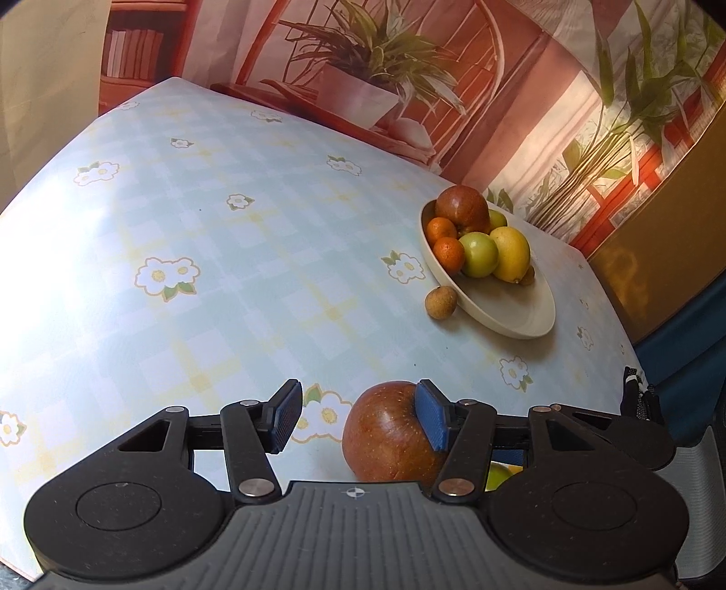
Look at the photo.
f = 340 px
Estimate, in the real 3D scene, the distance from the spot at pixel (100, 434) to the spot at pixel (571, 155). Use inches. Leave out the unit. 32.2
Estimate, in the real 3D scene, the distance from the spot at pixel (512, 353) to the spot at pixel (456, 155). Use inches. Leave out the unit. 17.3
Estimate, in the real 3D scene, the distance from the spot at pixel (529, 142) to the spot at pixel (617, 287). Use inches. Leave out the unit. 19.8
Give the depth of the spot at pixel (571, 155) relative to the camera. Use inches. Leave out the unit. 21.8
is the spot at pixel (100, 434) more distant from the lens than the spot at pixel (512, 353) no
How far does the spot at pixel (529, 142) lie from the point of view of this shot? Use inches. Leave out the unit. 21.7
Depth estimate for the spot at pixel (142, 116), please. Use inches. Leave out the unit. 11.7
